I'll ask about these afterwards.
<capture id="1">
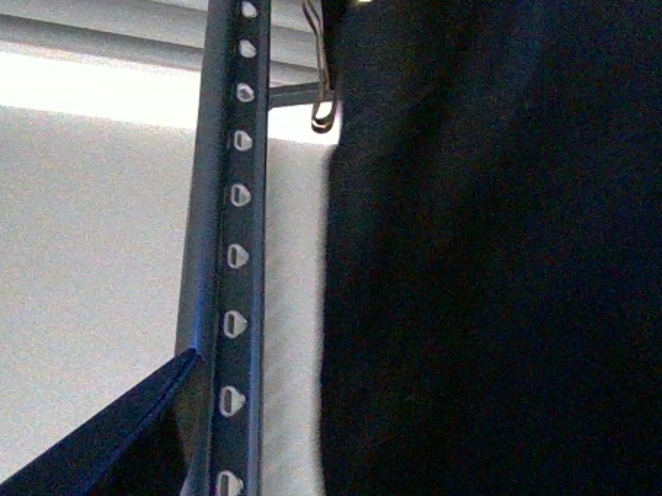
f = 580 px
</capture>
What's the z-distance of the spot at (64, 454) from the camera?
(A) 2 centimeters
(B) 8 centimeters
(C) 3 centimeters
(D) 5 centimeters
B
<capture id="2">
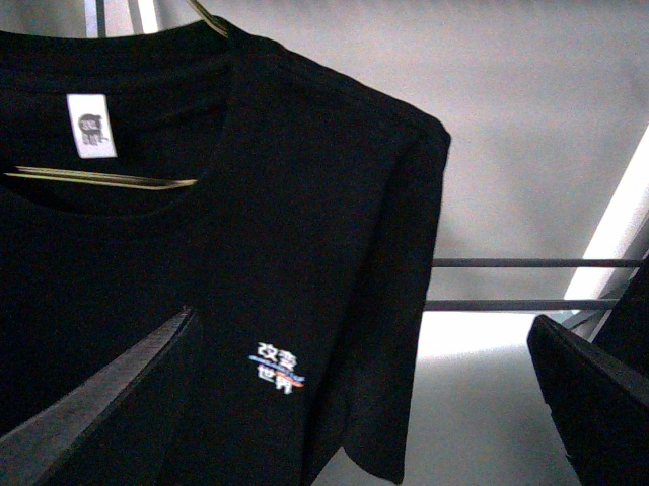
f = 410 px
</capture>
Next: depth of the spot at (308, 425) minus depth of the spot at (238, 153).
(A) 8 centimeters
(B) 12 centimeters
B
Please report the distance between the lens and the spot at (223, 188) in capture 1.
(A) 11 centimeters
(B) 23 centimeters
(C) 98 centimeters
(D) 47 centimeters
D
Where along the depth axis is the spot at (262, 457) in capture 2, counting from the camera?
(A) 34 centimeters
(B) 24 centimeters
A
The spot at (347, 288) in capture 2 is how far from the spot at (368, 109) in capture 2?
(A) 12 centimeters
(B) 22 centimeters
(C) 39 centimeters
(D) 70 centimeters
A
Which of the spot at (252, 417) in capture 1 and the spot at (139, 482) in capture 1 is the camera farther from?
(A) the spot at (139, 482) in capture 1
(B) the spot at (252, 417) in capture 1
B
